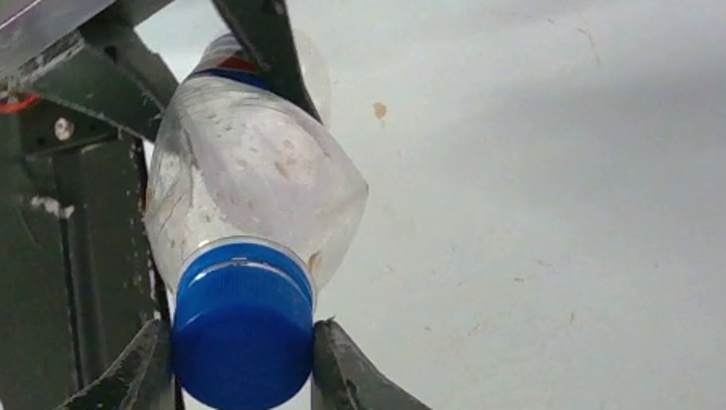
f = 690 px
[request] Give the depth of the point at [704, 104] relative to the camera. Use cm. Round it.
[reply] 47 cm
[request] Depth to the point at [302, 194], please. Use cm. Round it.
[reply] 17 cm
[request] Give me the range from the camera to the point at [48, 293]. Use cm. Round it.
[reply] 44 cm
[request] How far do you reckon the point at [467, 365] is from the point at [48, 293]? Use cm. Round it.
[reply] 28 cm
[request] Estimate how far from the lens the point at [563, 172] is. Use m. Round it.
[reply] 0.46 m
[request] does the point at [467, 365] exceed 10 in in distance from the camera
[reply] yes
